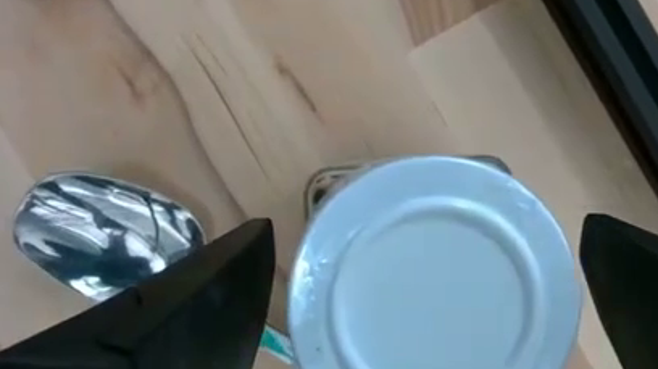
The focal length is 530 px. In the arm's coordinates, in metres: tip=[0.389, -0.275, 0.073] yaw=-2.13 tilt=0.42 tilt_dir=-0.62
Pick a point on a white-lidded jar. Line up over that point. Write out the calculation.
White-lidded jar: pixel (426, 295)
Going straight down, the gripper lands at: (442, 245)
Error right in the image ≈ -0.006 m
Error up in the image ≈ -0.004 m
Image right, in the arm's axes = (cos(yaw), sin(yaw)) = (cos(-2.13), sin(-2.13)) = (-0.531, -0.848)
Image up, in the arm's axes = (-sin(yaw), cos(yaw)) = (0.848, -0.531)
Move = error right × image right + error up × image up = -0.006 × (-0.531, -0.848) + (-0.004) × (0.848, -0.531) = (0.000, 0.007) m
Goal = tip + move = (0.389, -0.275) + (0.000, 0.007) = (0.389, -0.268) m
Distance to move = √(0.000² + 0.007²) = 0.007 m
Lined up before the move (within 0.02 m)? 0.007 < 0.02, so yes
